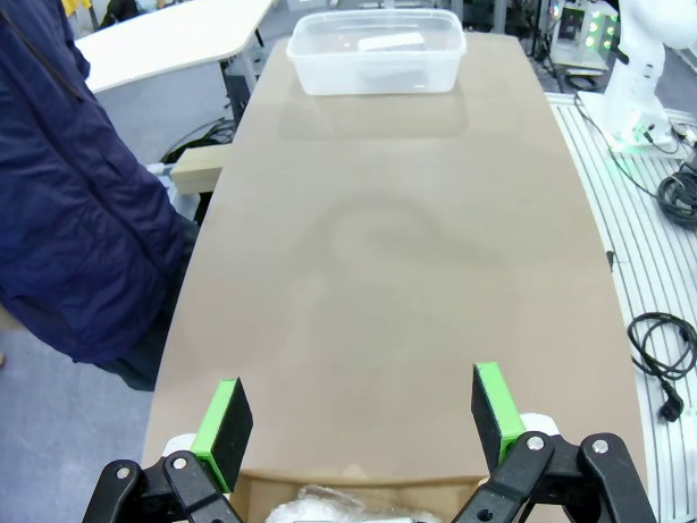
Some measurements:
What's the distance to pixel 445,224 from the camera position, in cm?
The depth is 56.2 cm.
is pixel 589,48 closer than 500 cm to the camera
yes
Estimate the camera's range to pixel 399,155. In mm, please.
Maybe 646 mm.
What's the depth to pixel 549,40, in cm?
221.4 cm from the camera.
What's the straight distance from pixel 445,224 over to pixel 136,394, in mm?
My estimate is 1467 mm.
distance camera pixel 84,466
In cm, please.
It's roughly 129.5 cm from the lens.
